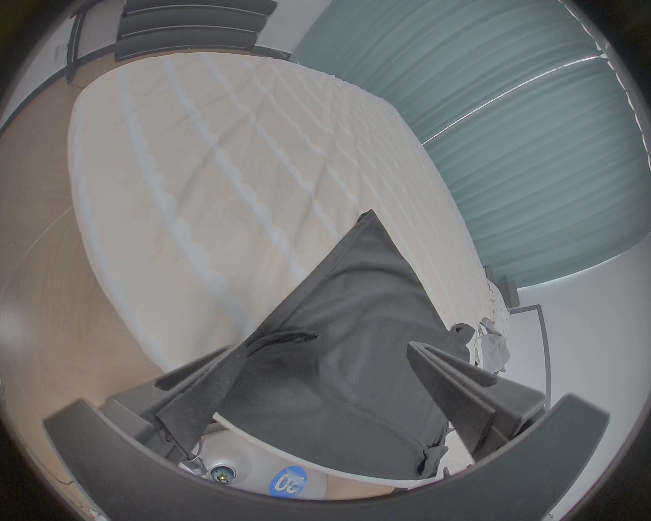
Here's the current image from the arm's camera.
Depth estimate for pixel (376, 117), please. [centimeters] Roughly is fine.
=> 53 centimeters
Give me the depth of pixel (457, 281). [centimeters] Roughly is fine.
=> 53 centimeters
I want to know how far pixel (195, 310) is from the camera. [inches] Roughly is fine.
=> 5 inches
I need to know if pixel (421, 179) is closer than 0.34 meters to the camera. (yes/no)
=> no
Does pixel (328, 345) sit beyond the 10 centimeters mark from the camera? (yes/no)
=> yes
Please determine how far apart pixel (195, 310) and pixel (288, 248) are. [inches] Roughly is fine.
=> 4 inches
